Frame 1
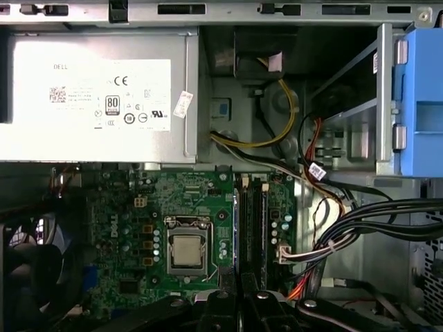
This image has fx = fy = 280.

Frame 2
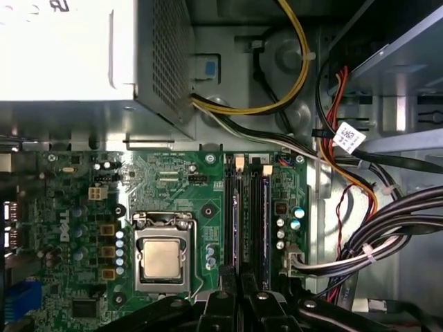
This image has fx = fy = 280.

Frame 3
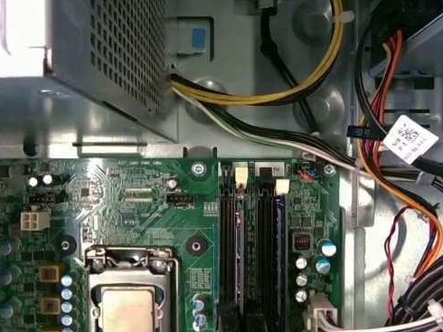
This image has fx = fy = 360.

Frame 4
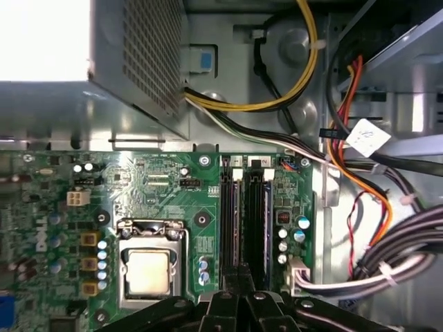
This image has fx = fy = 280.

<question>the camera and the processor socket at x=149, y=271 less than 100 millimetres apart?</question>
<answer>nope</answer>
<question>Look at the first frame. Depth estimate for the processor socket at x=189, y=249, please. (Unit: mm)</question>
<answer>301 millimetres</answer>
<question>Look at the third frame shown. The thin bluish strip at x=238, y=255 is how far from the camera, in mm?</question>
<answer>185 millimetres</answer>
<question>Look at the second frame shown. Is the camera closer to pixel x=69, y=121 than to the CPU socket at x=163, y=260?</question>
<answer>yep</answer>
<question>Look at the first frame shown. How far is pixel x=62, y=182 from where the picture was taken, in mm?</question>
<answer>266 millimetres</answer>
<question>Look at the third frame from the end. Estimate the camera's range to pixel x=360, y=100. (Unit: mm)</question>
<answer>226 millimetres</answer>
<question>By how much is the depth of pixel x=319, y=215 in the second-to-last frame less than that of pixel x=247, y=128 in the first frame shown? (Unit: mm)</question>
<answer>114 millimetres</answer>
